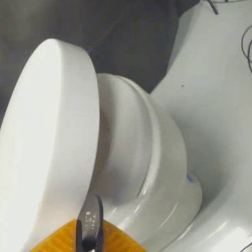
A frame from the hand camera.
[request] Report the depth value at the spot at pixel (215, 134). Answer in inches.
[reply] Maybe 22.8 in.
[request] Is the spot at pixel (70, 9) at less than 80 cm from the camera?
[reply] Yes
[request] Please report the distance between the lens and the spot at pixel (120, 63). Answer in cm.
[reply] About 73.1 cm from the camera.
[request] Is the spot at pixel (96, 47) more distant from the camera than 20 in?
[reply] Yes
